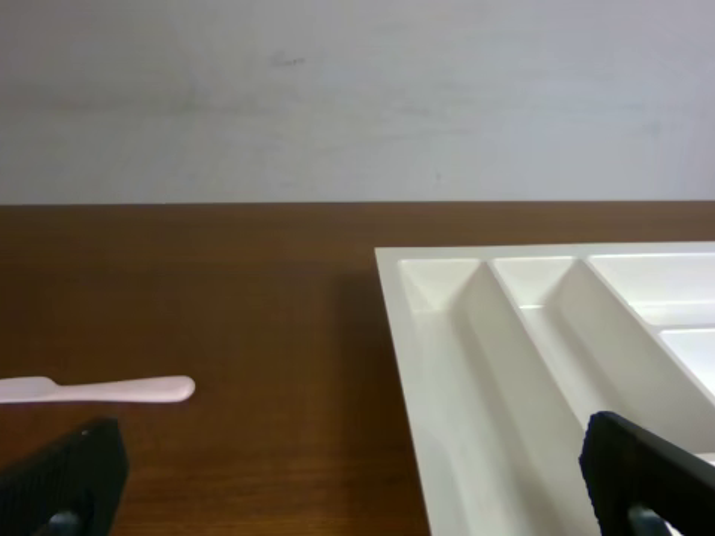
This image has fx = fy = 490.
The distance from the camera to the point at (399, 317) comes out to 0.331 m.
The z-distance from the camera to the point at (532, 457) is 0.294 m.
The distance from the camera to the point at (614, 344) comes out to 0.350 m.
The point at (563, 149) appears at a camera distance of 0.596 m.
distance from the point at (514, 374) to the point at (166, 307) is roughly 0.289 m
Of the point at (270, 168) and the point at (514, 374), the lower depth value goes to the point at (514, 374).
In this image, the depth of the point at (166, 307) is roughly 0.417 m.
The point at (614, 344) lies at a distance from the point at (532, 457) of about 0.115 m.
